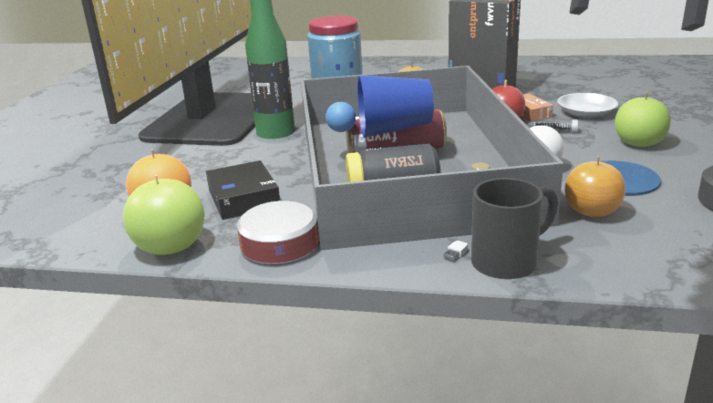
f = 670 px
Guess how far the point at (172, 270) is from the lens.
1. 113.4 cm
2. 69.5 cm
2
Guess how far the box at (485, 36) is from the lens.
1. 30.2 cm
2. 105.6 cm
3. 56.5 cm
2
Guess how far the bolt at (561, 126) is from the lens.
1. 96.4 cm
2. 153.9 cm
1
Guess how far the point at (349, 139) is from the lens.
1. 182.3 cm
2. 127.9 cm
3. 259.8 cm
4. 89.8 cm
4
Guess how far the mug at (509, 227) is from the lens.
1. 132.9 cm
2. 62.3 cm
2
Guess how far the cup at (393, 104) is from the lens.
1. 83.2 cm
2. 47.0 cm
3. 147.3 cm
4. 26.6 cm
1
what depth is the point at (327, 91) at
1. 221.5 cm
2. 102.6 cm
2
